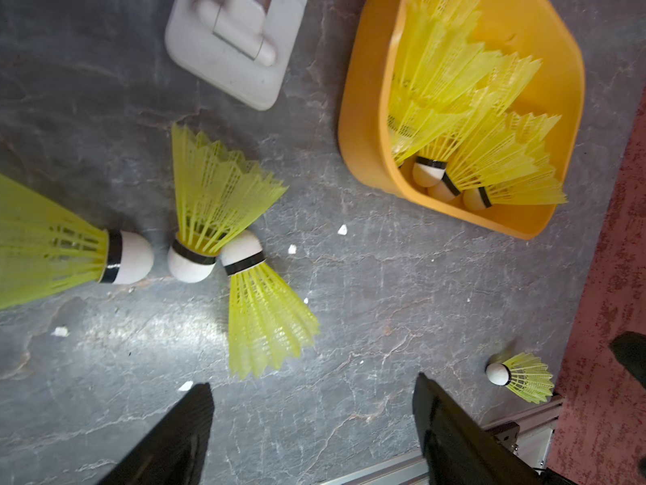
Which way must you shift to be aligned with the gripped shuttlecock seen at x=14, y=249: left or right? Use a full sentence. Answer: In this image, the gripped shuttlecock seen at x=14, y=249 sits on the gripper's left.
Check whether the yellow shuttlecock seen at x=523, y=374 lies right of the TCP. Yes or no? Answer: yes
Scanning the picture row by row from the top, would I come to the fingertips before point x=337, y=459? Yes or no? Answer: Yes.
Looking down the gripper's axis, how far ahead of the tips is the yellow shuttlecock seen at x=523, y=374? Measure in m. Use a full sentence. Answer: Along the gripper's pointing direction, the yellow shuttlecock seen at x=523, y=374 lies ahead of the fingertips by 0.199 m.
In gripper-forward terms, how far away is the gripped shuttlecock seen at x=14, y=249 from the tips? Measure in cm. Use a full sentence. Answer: The along-axis distance from the fingertips to the gripped shuttlecock seen at x=14, y=249 works out to 2.9 cm.
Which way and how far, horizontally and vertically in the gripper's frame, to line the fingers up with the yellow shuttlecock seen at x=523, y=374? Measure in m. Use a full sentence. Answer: In the gripper's frame, pointing the fingers straight at the yellow shuttlecock seen at x=523, y=374 calls for a shift of 0.296 m right and 0.243 m down.
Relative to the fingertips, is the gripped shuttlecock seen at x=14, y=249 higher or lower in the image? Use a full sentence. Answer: In the image, the gripped shuttlecock seen at x=14, y=249 appears higher than the fingertips.
